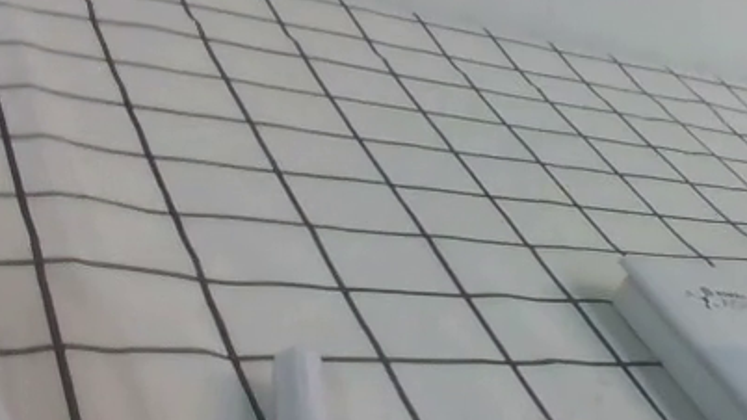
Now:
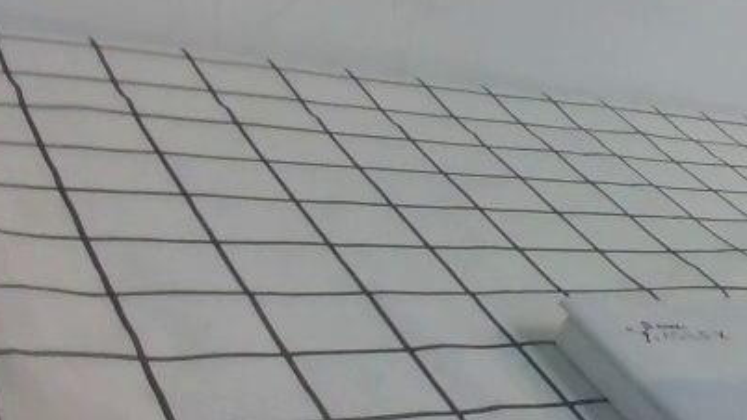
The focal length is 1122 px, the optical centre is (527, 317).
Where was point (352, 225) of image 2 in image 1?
[413, 168]
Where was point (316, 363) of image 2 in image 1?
[373, 300]
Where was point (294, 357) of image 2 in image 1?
[351, 293]
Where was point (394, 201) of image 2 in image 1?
[456, 148]
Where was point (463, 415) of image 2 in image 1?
[517, 366]
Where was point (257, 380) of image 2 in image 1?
[314, 312]
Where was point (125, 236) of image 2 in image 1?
[189, 158]
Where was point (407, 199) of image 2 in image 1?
[469, 147]
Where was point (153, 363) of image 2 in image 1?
[212, 285]
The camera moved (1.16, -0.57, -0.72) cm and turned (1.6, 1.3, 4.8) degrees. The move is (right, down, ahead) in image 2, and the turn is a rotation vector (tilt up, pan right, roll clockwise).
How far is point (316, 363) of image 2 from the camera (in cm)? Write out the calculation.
Match in image 1: (373, 300)
Lens distortion: small
With the camera's turn undone = (373, 300) rotated by (-1.6, -1.3, -4.8) degrees = (347, 345)
Parallax in x = 347 - 316 = 31 px
Pixels from centre = 347 - 527 = -180 px
Depth = (focal length * move right - pixels from centre * move ahead) / parallax = (1122 * 1.16 - (-180) * (-0.72)) / 31 = (1301.52 - 129.6) / 31 = 1171.92 / 31 = 37.8 cm
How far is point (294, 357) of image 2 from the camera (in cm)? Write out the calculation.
Match in image 1: (351, 293)
Lens distortion: small
With the camera's turn undone = (351, 293) rotated by (-1.6, -1.3, -4.8) degrees = (325, 340)
Parallax in x = 325 - 294 = 31 px
Pixels from centre = 325 - 527 = -202 px
Depth = (focal length * move right - pixels from centre * move ahead) / parallax = (1122 * 1.16 - (-202) * (-0.72)) / 31 = (1301.52 - 145.44) / 31 = 1156.08 / 31 = 37.3 cm
